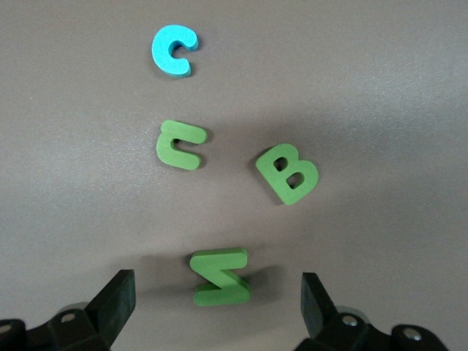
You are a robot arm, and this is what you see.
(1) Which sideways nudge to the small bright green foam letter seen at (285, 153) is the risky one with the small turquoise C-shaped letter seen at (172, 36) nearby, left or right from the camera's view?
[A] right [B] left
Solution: [B]
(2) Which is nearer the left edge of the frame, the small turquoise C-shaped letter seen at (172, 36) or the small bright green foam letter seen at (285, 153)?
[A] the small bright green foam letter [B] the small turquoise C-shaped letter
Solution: [B]
